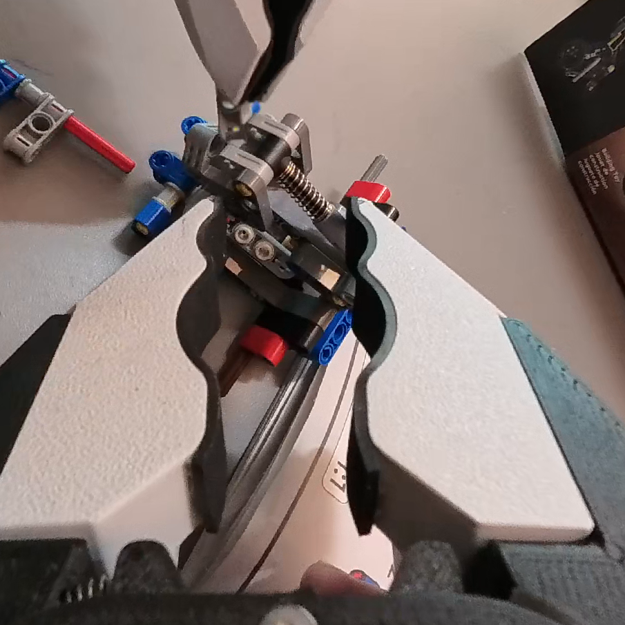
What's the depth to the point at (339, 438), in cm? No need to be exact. Close to 17 cm.
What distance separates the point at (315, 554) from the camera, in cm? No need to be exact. 15 cm.
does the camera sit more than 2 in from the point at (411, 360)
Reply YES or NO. YES
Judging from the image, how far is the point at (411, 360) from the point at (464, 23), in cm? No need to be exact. Best guess: 27 cm.
